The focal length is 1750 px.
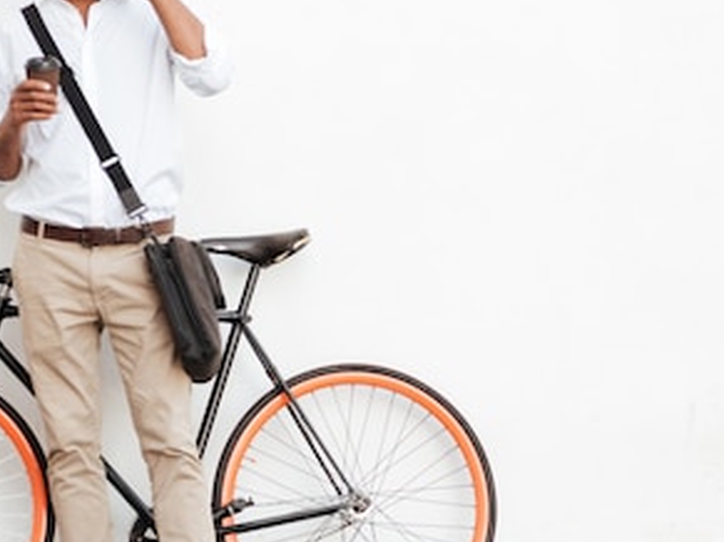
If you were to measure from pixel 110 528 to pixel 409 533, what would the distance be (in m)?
1.00

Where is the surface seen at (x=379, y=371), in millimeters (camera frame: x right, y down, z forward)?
(56, 325, 5642)

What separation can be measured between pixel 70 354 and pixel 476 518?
1.40m

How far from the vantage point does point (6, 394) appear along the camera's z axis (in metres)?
5.79

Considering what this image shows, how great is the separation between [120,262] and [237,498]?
36.5 inches

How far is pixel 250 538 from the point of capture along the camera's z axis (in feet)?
19.2

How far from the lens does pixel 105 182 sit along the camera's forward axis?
529 centimetres

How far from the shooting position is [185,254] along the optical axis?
17.2 feet

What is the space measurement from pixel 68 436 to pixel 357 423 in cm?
101

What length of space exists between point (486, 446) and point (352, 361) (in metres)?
0.53

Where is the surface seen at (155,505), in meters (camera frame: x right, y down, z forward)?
(-0.64, 0.73, 5.44)

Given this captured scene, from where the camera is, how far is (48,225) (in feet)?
17.5

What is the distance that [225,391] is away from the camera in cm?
582

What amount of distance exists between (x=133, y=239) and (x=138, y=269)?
0.09 m

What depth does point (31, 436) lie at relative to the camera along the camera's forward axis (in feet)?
18.2

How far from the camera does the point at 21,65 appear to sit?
211 inches

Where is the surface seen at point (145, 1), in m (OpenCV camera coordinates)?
(-0.67, -0.84, 5.42)

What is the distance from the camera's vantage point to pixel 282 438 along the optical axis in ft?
19.2
